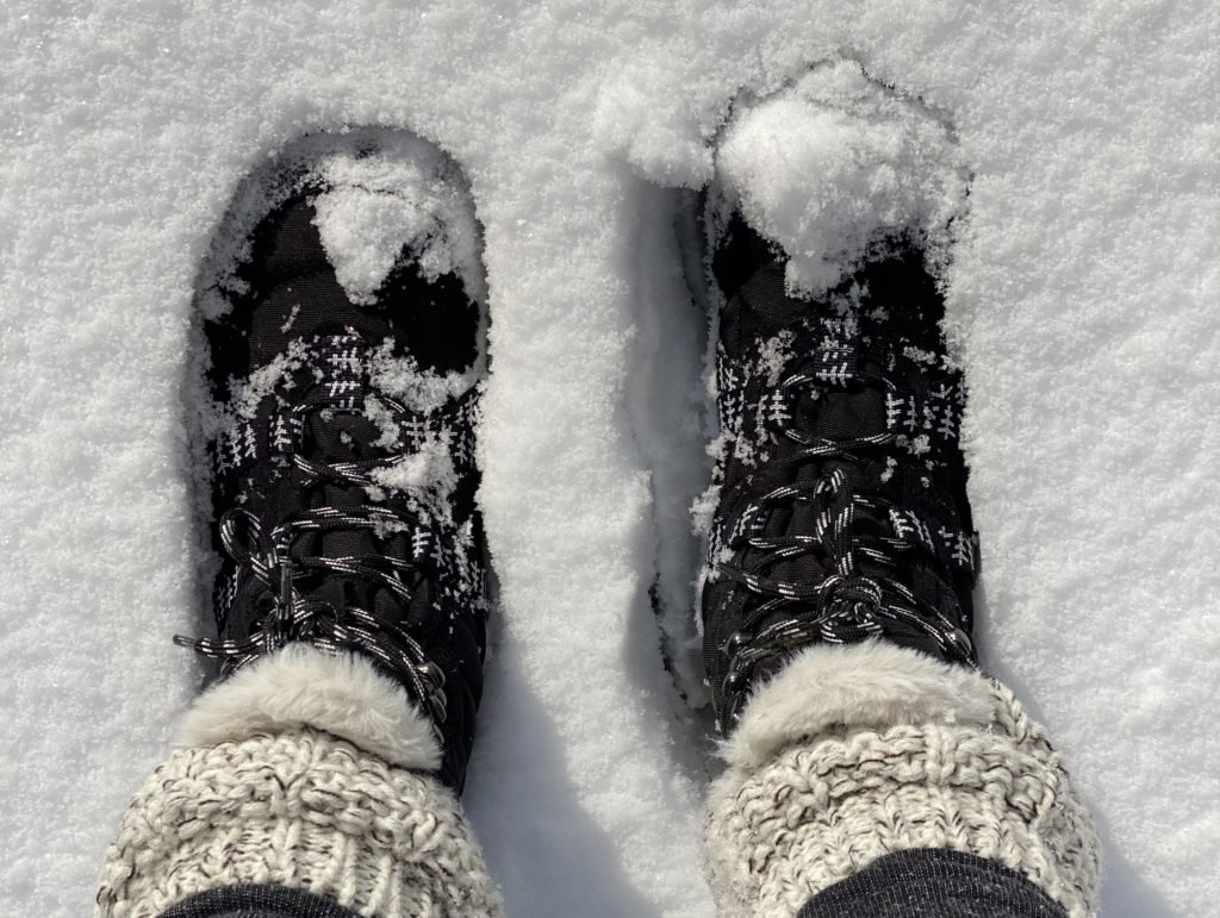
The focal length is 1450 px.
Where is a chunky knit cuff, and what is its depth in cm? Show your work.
Pixel: (303, 800)
Endpoints: (131, 804), (453, 800)
Size in the image = √((453 − 131)² + (804 − 800)²) = 322 px
Physical size ≈ 10.5 cm
Distance from the camera = focal length × physical size ÷ size in the image = 1450 × 10.5 ÷ 322 = 47.3 cm
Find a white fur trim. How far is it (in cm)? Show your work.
Pixel: (853, 698)
Endpoints: (741, 719), (984, 678)
Size in the image = √((984 − 741)² + (719 − 678)²) = 246 px
Physical size ≈ 8.4 cm
Distance from the camera = focal length × physical size ÷ size in the image = 1450 × 8.4 ÷ 246 = 49.5 cm
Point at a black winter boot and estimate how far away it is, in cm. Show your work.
Pixel: (353, 450)
Endpoints: (338, 167), (446, 781)
Size in the image = √((446 − 338)² + (781 − 167)²) = 623 px
Physical size ≈ 25.2 cm
Distance from the camera = focal length × physical size ÷ size in the image = 1450 × 25.2 ÷ 623 = 58.7 cm
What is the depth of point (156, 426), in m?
0.577
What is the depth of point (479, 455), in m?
0.590
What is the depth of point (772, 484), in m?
0.585
